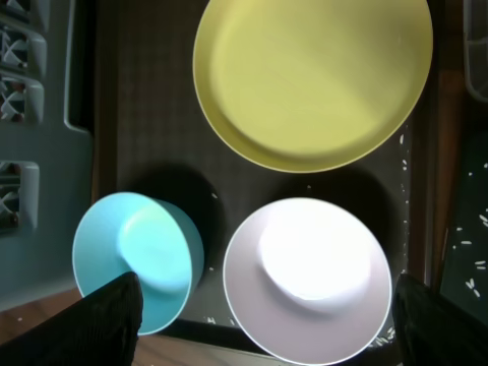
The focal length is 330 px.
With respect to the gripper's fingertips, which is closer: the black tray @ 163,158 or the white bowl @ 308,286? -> white bowl
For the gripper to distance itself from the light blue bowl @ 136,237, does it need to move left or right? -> right
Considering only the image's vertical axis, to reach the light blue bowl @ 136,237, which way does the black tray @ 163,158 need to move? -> down
